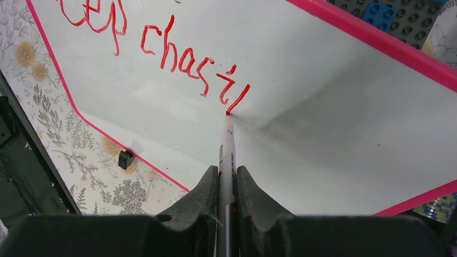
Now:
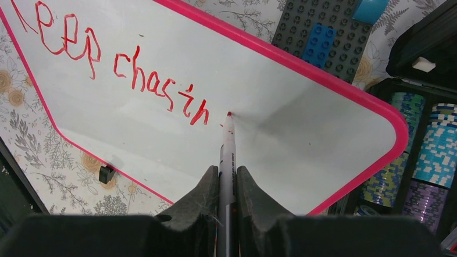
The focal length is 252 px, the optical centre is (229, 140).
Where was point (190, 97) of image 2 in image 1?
[231, 81]
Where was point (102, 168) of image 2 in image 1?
[122, 153]
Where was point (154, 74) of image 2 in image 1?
[189, 51]
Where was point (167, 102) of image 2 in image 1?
[201, 85]
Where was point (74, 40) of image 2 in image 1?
[97, 9]
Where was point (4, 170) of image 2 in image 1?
[27, 145]
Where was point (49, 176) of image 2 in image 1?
[70, 155]
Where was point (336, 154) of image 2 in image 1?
[413, 165]
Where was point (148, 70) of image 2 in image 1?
[182, 46]
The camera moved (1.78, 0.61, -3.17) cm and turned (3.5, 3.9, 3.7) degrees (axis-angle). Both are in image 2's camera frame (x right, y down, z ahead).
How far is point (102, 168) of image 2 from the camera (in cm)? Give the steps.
In image 1: (122, 153)
Lens distortion: small
With the camera's turn undone = (122, 153) rotated by (-3.5, -3.9, -3.7) degrees = (102, 177)
Disparity in y = 177 - 168 = 9 px, too small to triangulate
Depth by eye: about 36.1 cm
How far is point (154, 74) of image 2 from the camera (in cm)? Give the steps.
In image 1: (189, 51)
Lens distortion: small
With the camera's turn undone = (189, 51) rotated by (-3.5, -3.9, -3.7) degrees = (167, 70)
Disparity in x = 167 - 154 = 13 px
Pixels from centre = 167 - 229 = -62 px
Depth = (focal length * move right - pixels from centre * move ahead) / disparity = (252 * 1.78 - (-62) * (-3.17)) / 13 = (448.56 - 196.54) / 13 = 252.02 / 13 = 19.4 cm
